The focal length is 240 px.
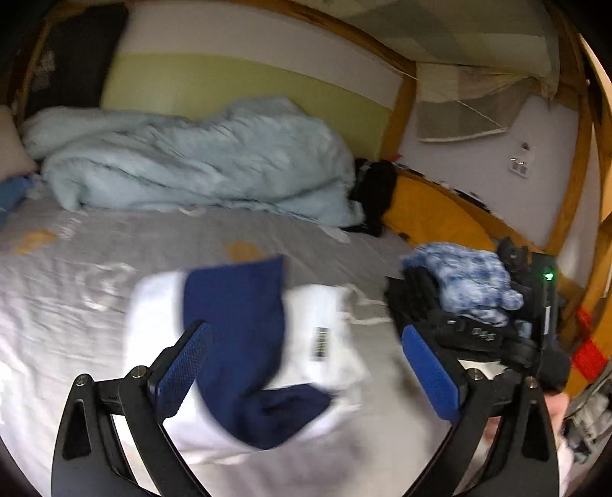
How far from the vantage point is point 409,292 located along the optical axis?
0.412m

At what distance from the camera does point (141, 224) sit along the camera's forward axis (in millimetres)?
490

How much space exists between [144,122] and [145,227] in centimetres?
40.1

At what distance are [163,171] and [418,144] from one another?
119.8 centimetres

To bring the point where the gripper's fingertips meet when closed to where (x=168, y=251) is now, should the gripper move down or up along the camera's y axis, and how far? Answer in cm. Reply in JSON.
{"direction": "up", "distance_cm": 4.2}

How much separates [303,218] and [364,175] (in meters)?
0.420

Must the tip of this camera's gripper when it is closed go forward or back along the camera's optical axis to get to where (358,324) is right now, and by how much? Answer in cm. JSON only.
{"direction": "forward", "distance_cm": 27.3}

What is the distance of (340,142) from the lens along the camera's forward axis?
0.736 m

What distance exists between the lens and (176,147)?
1.969ft

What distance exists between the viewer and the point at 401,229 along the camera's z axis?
89.5cm

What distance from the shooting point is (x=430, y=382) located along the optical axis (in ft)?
0.247

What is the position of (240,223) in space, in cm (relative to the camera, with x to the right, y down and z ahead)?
(-17.6, -8.7, 62.5)

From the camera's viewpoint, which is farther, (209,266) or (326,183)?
(326,183)

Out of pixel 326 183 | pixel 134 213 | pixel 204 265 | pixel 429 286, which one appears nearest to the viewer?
pixel 429 286

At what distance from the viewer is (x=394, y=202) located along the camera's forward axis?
3.037ft

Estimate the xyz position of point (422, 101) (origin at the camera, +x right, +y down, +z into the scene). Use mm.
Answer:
(598, -783, 893)

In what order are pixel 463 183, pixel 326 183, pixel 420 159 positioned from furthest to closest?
pixel 420 159 > pixel 463 183 > pixel 326 183

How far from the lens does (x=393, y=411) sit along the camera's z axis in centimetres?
25.5

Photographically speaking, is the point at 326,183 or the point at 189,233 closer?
the point at 189,233

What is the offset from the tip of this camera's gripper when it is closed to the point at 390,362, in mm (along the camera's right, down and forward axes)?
(140, 139, 205)

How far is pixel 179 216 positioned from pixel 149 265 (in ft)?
0.708

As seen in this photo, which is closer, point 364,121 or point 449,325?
point 449,325

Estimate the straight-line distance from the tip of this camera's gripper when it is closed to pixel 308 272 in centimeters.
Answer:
38.3

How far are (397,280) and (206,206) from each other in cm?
55.6

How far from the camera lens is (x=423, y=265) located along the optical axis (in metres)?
0.427

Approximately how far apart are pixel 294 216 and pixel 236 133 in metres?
0.335

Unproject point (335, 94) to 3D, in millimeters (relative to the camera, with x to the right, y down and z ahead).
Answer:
(151, -789, 950)
